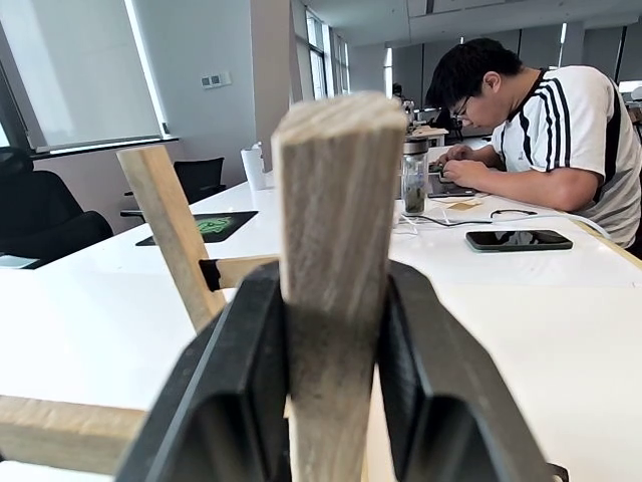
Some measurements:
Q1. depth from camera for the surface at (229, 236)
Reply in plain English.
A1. From the lens, the surface at (229, 236) is about 79.4 cm away.

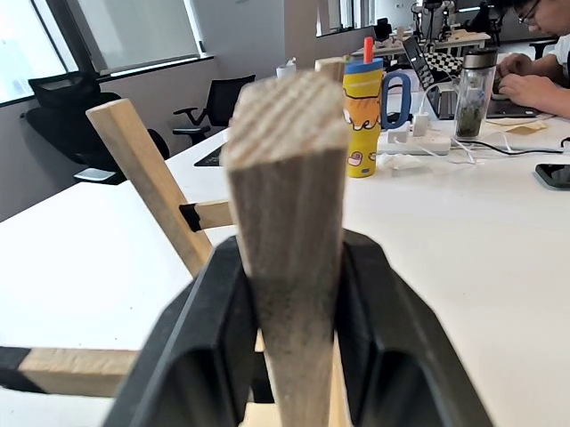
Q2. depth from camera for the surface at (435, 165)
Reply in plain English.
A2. From the lens, the surface at (435, 165) is about 57.4 cm away.

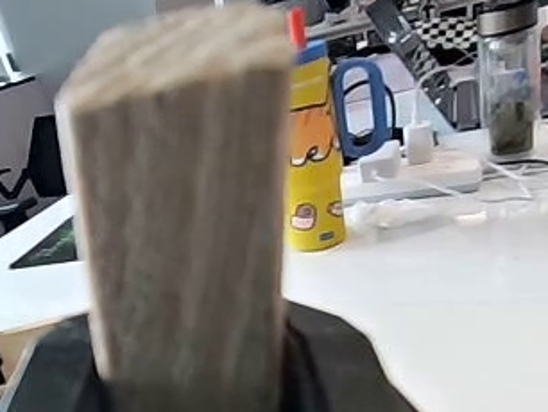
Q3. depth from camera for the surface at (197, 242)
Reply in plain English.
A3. From the lens, the surface at (197, 242) is about 6.1 cm away.

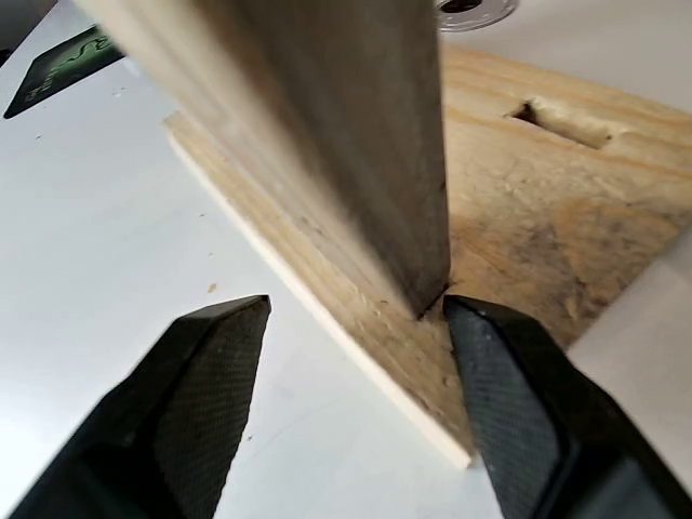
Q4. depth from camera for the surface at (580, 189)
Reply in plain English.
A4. From the lens, the surface at (580, 189) is about 11.8 cm away.

